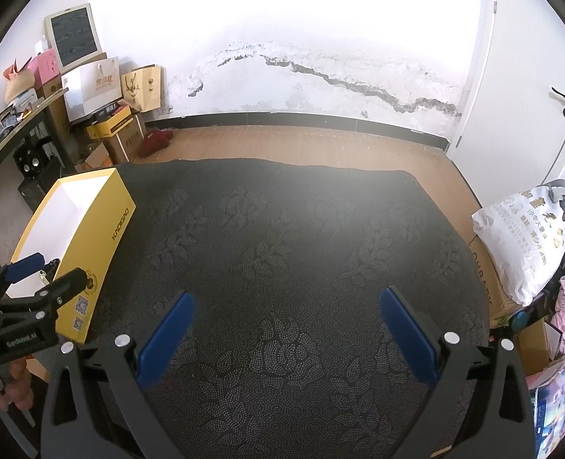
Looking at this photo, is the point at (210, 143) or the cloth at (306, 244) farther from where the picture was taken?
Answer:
point at (210, 143)
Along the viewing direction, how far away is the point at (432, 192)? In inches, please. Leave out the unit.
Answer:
44.9
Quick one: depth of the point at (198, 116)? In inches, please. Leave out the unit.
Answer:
59.5
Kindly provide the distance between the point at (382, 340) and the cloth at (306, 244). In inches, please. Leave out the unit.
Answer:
7.6
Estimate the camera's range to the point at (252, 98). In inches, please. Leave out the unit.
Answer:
55.2
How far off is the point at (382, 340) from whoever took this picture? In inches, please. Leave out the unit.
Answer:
10.4
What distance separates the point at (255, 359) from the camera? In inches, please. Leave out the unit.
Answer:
10.1
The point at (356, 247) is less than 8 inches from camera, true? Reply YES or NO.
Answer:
NO
